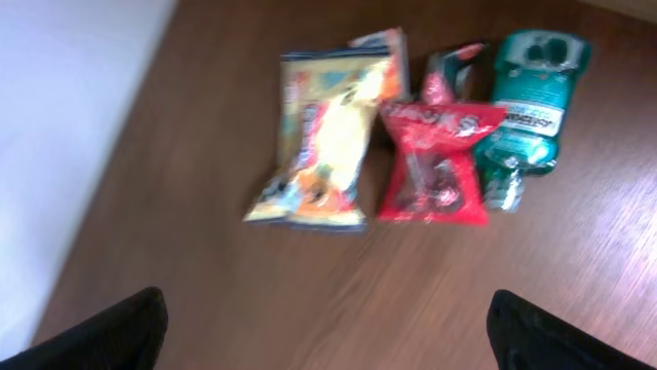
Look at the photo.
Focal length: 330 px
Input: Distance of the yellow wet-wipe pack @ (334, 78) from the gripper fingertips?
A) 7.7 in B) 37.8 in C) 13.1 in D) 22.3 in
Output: C)
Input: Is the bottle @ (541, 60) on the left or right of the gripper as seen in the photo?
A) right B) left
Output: A)
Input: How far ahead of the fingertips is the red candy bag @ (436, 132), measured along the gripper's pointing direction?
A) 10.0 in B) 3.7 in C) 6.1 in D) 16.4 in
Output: A)
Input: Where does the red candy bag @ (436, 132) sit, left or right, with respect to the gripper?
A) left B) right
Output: B)
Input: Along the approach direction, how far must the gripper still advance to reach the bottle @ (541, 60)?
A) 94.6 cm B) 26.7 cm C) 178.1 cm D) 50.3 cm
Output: B)
